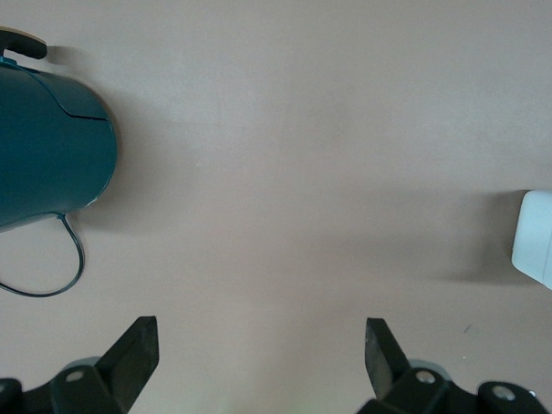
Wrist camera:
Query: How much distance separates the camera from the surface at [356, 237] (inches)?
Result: Around 24.4 inches.
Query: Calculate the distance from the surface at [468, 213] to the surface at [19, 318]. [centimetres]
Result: Straight line: 84.5 centimetres.
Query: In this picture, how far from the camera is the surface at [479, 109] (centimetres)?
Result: Maybe 57.3 centimetres.
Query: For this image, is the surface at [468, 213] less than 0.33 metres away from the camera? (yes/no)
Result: no
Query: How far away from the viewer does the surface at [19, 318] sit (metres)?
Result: It's about 0.673 metres away.
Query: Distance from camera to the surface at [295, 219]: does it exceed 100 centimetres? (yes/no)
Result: no
